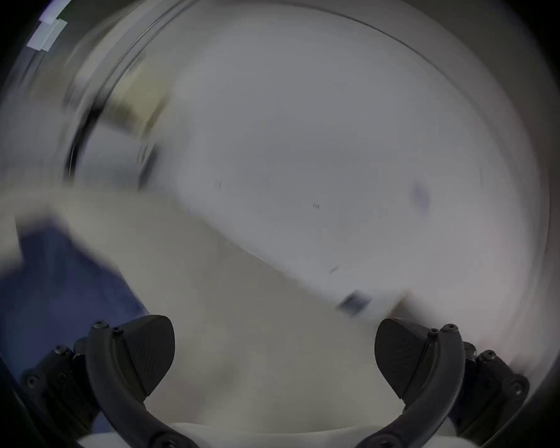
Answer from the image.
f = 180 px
- depth to the spot at 418,229: 44.4 in.
- viewer distance to the spot at 313,110: 41.8 in.
- the spot at 229,146 z-depth: 43.8 in.
- camera-to-spot at 181,150 distance: 44.4 in.
- distance camera to the spot at 275,163: 43.9 in.
